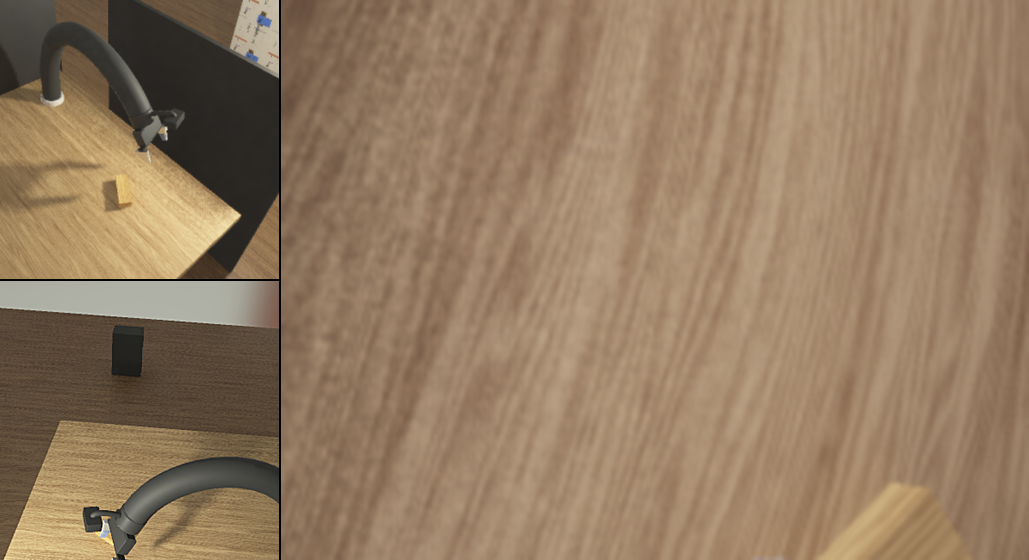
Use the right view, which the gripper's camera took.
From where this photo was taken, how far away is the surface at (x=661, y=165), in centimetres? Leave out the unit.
26.0

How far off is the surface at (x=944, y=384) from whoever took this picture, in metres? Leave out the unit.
0.282

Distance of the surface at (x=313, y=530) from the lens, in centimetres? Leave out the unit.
21.3

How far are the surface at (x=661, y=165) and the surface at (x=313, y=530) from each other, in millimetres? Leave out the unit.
152

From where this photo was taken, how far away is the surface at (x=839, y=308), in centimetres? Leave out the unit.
27.3

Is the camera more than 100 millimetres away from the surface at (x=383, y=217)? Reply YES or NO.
YES

